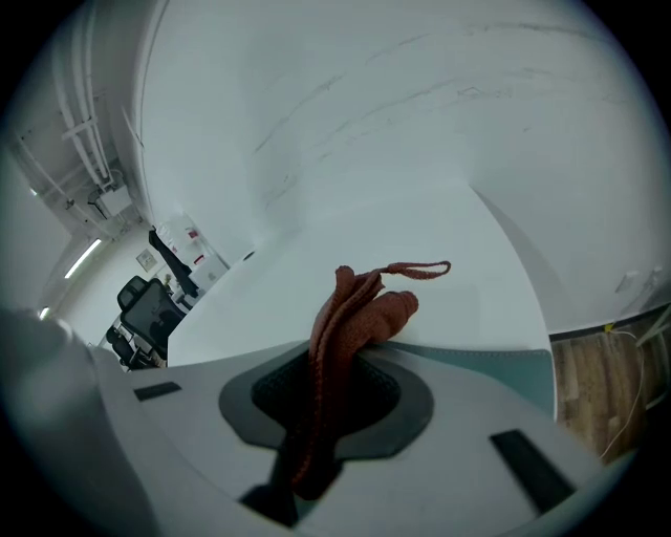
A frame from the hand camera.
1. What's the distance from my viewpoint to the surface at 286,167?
In camera coordinates, the surface at 286,167 has a depth of 42.2 cm.
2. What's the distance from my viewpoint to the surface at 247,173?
In camera coordinates, the surface at 247,173 has a depth of 49.6 cm.
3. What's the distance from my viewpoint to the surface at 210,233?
In camera coordinates, the surface at 210,233 has a depth of 101.3 cm.
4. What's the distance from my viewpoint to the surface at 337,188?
In camera coordinates, the surface at 337,188 has a depth of 40.8 cm.
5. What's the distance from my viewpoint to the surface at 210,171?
In camera coordinates, the surface at 210,171 has a depth of 56.8 cm.
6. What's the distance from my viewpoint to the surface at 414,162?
In camera coordinates, the surface at 414,162 has a depth of 28.5 cm.
